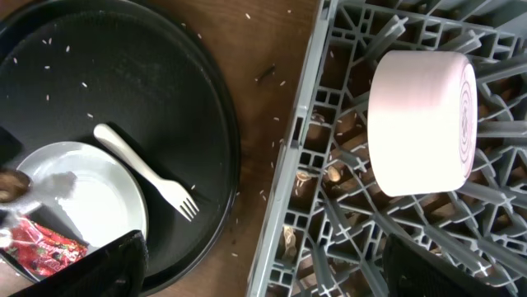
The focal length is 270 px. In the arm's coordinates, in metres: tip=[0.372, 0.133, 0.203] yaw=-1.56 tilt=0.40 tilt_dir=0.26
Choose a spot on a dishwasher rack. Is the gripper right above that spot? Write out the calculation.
Dishwasher rack: pixel (290, 176)
Spot straight below the gripper: (277, 188)
Offset right in the picture ≈ 0.010 m
Offset up in the picture ≈ 0.008 m
Picture right, in the arm's axes = (cos(yaw), sin(yaw)) = (cos(-1.56), sin(-1.56)) = (0.011, -1.000)
Picture up, in the arm's axes = (-sin(yaw), cos(yaw)) = (1.000, 0.011)
Move = offset right × picture right + offset up × picture up = 0.010 × (0.011, -1.000) + 0.008 × (1.000, 0.011) = (0.008, -0.010) m
New position = tip + move = (0.372, 0.133) + (0.008, -0.010) = (0.380, 0.123) m
Length of the move = √(0.008² + (-0.010)²) = 0.013 m
Lined up (within 0.02 m)? 0.013 < 0.02, so yes
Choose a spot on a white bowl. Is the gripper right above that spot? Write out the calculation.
White bowl: pixel (424, 124)
Spot straight below the gripper: (277, 188)
Offset right in the picture ≈ 0.096 m
Offset up in the picture ≈ 0.047 m
Picture right, in the arm's axes = (cos(yaw), sin(yaw)) = (cos(-1.56), sin(-1.56)) = (0.011, -1.000)
Picture up, in the arm's axes = (-sin(yaw), cos(yaw)) = (1.000, 0.011)
Move = offset right × picture right + offset up × picture up = 0.096 × (0.011, -1.000) + 0.047 × (1.000, 0.011) = (0.048, -0.095) m
New position = tip + move = (0.372, 0.133) + (0.048, -0.095) = (0.420, 0.038) m
Length of the move = √(0.048² + (-0.095)²) = 0.106 m
Lined up (within 0.02 m)? 0.106 ≥ 0.02, so no
